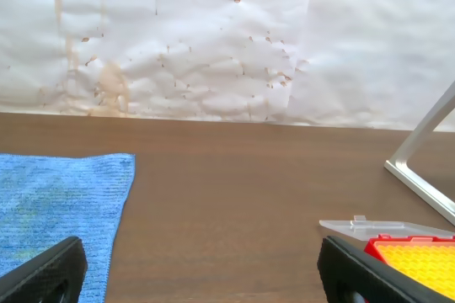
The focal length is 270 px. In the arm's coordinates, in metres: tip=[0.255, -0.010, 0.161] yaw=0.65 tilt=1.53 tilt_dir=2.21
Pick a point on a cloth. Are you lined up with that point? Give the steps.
Cloth: pixel (14, 202)
Going straight down, the gripper lands: below the picture
Offset right in the picture ≈ -0.227 m
Offset up in the picture ≈ 0.189 m
Picture right, in the arm's axes = (cos(yaw), sin(yaw)) = (cos(0.65), sin(0.65)) = (0.796, 0.605)
Picture up, in the arm's axes = (-sin(yaw), cos(yaw)) = (-0.605, 0.796)
Move = offset right × picture right + offset up × picture up = -0.227 × (0.796, 0.605) + 0.189 × (-0.605, 0.796) = (-0.295, 0.013) m
Target = tip + move = (0.255, -0.010) + (-0.295, 0.013) = (-0.040, 0.003) m
Distance to move = √((-0.295)² + 0.013²) = 0.295 m
Lined up (within 0.02 m)? 0.295 ≥ 0.02, so no
